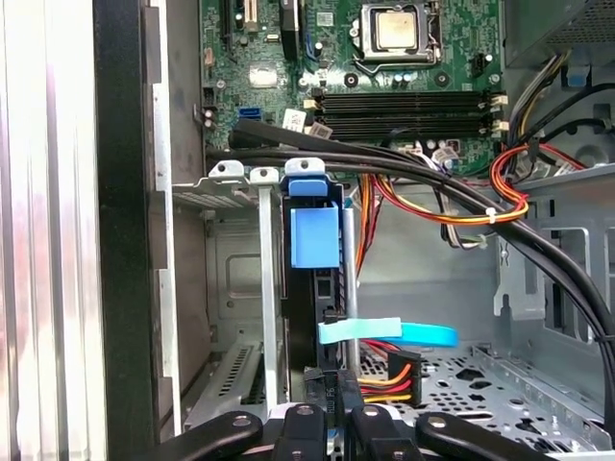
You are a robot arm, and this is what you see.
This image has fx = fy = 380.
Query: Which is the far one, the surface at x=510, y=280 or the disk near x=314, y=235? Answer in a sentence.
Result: The surface at x=510, y=280, it's more distant.
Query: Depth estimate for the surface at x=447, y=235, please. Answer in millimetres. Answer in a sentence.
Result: The camera is 273 millimeters from the surface at x=447, y=235.
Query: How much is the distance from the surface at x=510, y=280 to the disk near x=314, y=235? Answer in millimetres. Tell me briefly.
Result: Around 178 millimeters.
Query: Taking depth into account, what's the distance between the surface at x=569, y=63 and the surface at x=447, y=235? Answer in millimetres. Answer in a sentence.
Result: The distance is about 195 millimeters.
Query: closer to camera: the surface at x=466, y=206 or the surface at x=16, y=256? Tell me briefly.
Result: The surface at x=466, y=206, it seems.
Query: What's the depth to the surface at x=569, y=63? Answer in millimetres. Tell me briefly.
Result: Roughly 318 millimeters.
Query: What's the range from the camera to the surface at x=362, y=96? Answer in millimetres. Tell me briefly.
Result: Roughly 305 millimeters.
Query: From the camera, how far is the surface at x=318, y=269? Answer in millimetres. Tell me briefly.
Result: Around 171 millimeters.
